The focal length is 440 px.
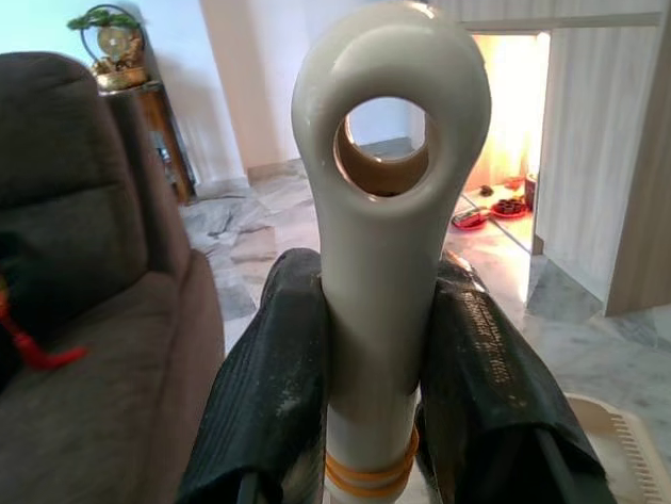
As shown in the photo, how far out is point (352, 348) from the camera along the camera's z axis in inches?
3.04

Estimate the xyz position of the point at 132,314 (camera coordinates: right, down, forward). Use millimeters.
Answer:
(-365, 113, 783)

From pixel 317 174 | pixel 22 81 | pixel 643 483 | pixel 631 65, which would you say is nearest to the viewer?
pixel 317 174

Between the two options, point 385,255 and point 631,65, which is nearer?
point 385,255

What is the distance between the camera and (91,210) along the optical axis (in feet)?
2.616

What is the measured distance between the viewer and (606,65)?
113.2 centimetres

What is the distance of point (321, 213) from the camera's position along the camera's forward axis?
7.1 cm

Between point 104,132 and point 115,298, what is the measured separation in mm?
309

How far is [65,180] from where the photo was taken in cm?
78.9

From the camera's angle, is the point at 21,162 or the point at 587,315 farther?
the point at 587,315

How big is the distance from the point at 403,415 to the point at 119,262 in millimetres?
834

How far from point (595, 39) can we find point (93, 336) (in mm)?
1384

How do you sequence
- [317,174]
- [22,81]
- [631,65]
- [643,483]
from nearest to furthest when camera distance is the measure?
[317,174] → [643,483] → [22,81] → [631,65]

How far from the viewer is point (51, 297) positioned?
30.61 inches

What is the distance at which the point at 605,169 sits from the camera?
47.75 inches

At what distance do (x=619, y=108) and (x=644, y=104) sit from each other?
0.308ft

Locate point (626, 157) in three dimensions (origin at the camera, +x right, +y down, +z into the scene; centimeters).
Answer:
(76.1, -24.8, 112.5)

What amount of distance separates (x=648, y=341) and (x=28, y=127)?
1557 millimetres

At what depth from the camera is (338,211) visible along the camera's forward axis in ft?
0.217

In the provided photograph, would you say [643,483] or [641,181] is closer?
[643,483]

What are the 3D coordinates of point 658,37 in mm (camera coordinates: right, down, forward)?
(707, -469, 945)

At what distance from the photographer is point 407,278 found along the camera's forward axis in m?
0.069

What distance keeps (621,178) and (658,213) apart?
0.137 m
